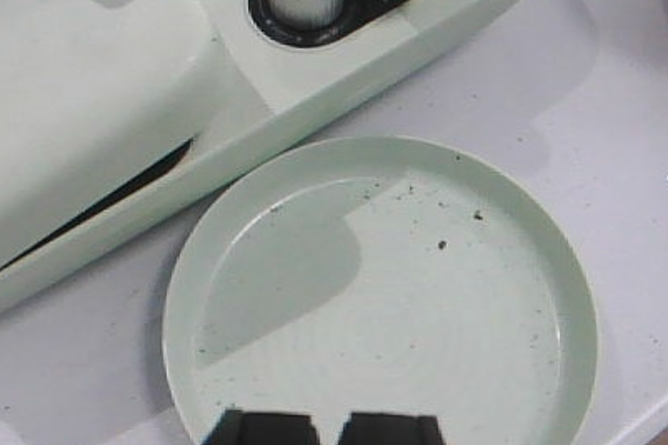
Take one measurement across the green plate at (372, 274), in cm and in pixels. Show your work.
Actual span: about 18.3 cm
Edges: (180, 258), (595, 364)
Apparent span = sqrt((595 - 180)^2 + (364 - 258)^2) = 428 px
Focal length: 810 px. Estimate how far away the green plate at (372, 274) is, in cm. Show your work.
Distance from the camera = focal length * actual span / apparent span = 810 * 18.3 / 428 = 34.6 cm
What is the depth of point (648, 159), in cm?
40.3
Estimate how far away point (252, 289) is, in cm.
36.7
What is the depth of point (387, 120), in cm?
40.8
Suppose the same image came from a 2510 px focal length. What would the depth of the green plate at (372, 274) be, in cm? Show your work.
Distance from the camera = focal length * actual span / apparent span = 2510 * 18.3 / 428 = 107.3 cm
